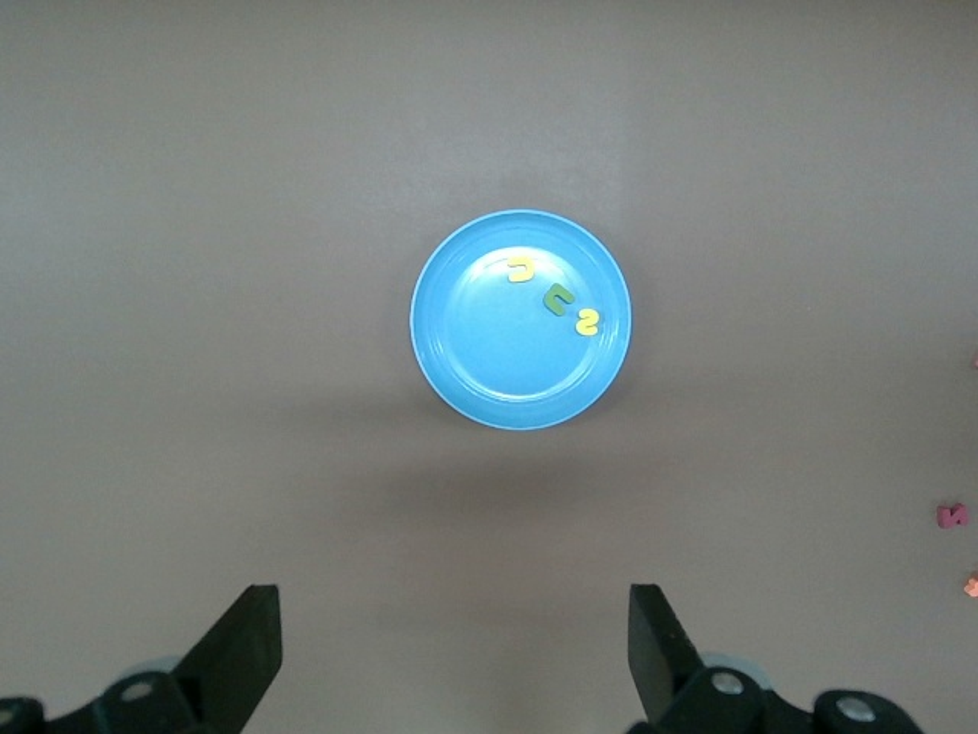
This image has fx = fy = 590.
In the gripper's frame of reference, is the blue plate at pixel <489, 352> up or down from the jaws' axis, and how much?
up: 4.8 cm
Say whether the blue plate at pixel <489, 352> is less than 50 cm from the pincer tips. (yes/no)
yes
